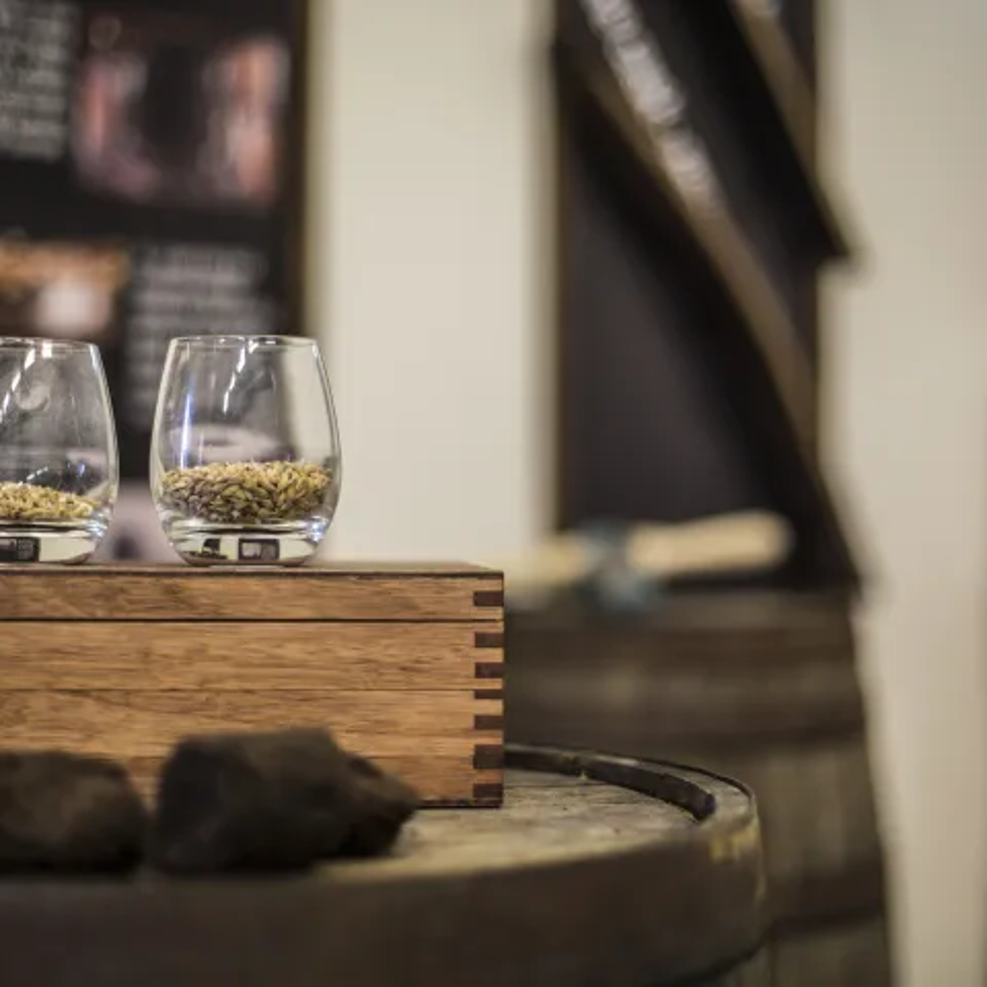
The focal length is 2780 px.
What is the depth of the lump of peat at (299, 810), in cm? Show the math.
Opposite edges: (154, 807), (419, 799)
True size ~ 9.0 cm
Size in the image = sqrt((419 - 154)**2 + (807 - 799)**2) = 265 px
Depth = focal length * true size / size in the image = 2780 * 9.0 / 265 = 94.4 cm
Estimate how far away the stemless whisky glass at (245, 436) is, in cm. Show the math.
Opposite edges: (248, 336), (248, 565)
True size ~ 9.4 cm
Size in the image = 565 - 336 = 229 px
Depth = focal length * true size / size in the image = 2780 * 9.4 / 229 = 114.1 cm
